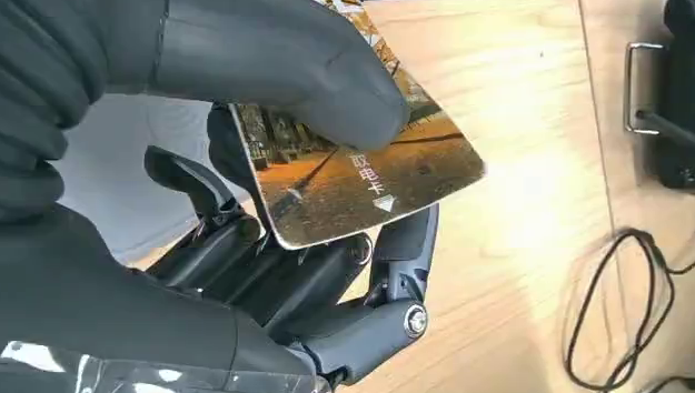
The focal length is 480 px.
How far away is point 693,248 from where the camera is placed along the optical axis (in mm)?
536

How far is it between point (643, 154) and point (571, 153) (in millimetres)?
129

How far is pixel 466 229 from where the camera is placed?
1.104 ft

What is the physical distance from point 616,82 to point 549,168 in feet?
0.43

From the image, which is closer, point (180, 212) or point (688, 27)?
point (180, 212)

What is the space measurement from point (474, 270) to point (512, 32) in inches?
7.14

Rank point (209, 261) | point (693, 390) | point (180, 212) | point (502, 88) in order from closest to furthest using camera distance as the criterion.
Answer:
point (209, 261), point (180, 212), point (502, 88), point (693, 390)

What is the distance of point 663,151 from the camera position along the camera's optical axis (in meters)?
0.44

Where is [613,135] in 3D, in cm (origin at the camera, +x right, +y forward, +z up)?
(25.1, 43.5, 5.8)

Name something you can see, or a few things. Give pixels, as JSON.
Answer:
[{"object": "card", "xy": [364, 173]}]

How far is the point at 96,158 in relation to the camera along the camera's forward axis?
0.21 metres

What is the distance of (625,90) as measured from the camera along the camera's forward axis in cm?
44.3

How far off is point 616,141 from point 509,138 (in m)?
0.16

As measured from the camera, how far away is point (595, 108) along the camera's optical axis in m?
0.42

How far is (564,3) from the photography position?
39.0cm

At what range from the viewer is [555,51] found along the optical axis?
385 millimetres

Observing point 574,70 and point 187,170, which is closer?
point 187,170

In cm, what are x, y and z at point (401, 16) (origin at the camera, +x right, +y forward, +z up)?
(3.5, 30.6, 11.4)
